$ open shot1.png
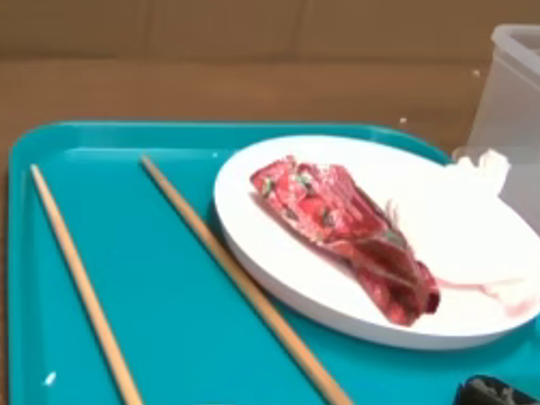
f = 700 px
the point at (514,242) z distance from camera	438 mm.
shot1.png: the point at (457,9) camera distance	703 mm.
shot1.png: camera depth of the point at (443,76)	706 mm.
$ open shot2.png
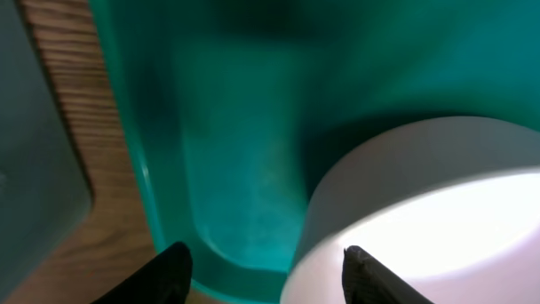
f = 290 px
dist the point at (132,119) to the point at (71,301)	202 mm.
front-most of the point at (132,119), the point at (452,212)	The point at (132,119).
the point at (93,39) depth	105 mm.
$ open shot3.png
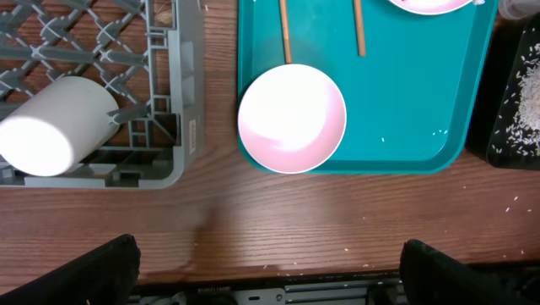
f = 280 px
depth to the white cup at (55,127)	217 mm.
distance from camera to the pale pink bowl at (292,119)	334 mm.
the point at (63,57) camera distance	280 mm.
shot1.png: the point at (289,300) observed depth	361 mm.
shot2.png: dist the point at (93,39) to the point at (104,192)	79 mm.
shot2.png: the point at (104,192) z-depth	149 mm.
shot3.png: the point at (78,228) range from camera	361 mm.
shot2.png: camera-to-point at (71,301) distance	218 mm.
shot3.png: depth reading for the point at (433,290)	78 mm.
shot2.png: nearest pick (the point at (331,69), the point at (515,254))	The point at (331,69).
